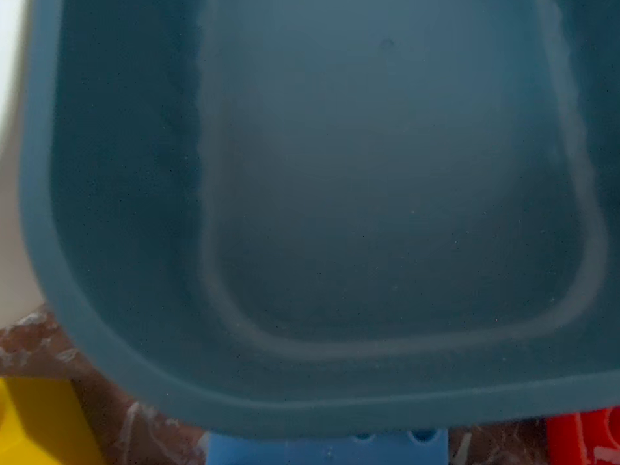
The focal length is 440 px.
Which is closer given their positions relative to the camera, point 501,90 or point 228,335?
point 228,335

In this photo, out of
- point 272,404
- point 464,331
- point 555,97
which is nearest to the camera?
point 272,404

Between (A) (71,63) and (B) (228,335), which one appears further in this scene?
(B) (228,335)

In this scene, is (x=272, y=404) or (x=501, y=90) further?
(x=501, y=90)

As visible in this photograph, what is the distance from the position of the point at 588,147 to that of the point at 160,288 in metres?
0.15

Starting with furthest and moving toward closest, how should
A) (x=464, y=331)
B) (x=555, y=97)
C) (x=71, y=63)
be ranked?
(x=555, y=97), (x=464, y=331), (x=71, y=63)

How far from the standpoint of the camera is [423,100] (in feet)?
0.54

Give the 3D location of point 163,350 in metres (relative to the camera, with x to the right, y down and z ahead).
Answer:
(-0.028, 0.022, 0.090)

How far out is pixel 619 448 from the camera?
107mm

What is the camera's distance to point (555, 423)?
0.388ft

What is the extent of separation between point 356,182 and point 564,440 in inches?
3.93

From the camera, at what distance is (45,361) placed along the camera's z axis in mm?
148

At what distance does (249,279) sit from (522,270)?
0.09 meters

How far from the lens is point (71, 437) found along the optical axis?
129 mm

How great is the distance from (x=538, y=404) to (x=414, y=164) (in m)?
0.10

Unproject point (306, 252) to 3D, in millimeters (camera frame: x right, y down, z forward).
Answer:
(0, 7, 148)

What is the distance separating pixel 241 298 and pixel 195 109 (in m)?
0.06

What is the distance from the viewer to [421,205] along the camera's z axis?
15.1cm

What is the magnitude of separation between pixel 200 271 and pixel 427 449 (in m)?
0.08

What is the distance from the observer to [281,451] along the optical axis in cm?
11.6

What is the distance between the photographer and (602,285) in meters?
0.13

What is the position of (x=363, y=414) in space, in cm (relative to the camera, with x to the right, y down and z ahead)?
(1.0, 3.0, 7.5)

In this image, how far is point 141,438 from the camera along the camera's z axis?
139 millimetres
